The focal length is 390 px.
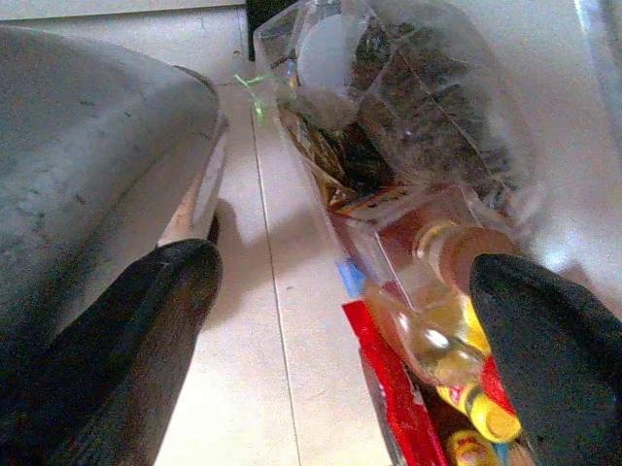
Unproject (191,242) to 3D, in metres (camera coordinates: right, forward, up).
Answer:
(-0.027, 0.089, -0.003)

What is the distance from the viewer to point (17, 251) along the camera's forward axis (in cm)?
7.2

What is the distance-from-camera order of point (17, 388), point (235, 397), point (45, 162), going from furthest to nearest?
point (235, 397), point (45, 162), point (17, 388)

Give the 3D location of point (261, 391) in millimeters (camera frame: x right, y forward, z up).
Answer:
(-80, 633, -263)

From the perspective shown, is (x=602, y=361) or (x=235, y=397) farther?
(x=235, y=397)

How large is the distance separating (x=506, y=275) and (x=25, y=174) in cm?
10.2

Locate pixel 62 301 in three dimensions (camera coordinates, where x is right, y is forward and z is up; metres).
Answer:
(-0.050, 0.078, -0.015)

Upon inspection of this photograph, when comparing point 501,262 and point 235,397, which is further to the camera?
point 235,397

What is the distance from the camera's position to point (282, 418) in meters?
0.64

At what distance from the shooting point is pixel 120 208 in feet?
0.32

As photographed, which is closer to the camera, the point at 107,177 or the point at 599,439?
the point at 599,439

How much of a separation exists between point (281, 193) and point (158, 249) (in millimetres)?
538

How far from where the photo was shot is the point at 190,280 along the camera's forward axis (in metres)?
0.08

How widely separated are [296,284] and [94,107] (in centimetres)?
54.3

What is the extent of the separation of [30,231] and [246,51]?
0.61m

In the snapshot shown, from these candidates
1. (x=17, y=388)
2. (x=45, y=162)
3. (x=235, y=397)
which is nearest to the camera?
(x=17, y=388)

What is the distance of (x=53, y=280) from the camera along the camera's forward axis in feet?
0.25

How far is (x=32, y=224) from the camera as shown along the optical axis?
0.247 ft

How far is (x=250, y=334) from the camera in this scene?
0.63m

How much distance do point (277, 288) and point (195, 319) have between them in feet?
1.80

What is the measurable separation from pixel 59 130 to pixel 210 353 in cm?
58.9

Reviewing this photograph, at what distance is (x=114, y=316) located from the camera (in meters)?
0.06

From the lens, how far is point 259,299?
0.63 metres
